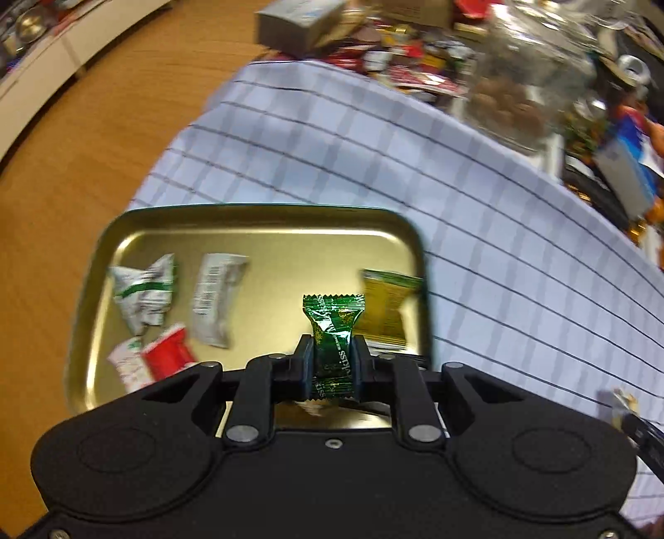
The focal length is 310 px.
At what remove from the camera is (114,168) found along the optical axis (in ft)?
2.259

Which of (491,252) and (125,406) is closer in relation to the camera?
(125,406)

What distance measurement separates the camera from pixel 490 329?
25.0cm

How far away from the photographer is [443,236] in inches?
10.95

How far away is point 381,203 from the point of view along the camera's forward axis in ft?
0.938

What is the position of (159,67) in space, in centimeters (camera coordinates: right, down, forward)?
(-68.5, -78.9, 87.0)

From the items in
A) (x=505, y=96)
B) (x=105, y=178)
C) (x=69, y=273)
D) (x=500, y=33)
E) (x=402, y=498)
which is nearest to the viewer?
(x=402, y=498)

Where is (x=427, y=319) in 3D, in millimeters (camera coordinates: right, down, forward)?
(71, 38, 229)

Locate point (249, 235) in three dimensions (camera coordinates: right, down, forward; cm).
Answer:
(-7.9, -3.2, 27.6)

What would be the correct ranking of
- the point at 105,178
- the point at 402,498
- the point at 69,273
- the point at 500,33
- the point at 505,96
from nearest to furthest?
the point at 402,498
the point at 500,33
the point at 505,96
the point at 69,273
the point at 105,178

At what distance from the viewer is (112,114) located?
2.564 feet

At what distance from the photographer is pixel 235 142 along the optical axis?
0.293 m

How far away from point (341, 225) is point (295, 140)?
0.097 meters

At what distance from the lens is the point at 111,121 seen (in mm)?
767

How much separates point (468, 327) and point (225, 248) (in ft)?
0.751

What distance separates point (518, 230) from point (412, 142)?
5.51 inches

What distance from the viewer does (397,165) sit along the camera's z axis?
0.278 meters

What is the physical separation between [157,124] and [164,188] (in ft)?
2.183

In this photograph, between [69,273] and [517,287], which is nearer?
[517,287]

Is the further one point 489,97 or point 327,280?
point 489,97

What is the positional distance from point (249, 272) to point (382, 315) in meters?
0.120

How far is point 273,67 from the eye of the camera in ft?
0.946

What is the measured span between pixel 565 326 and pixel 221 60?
118.8cm
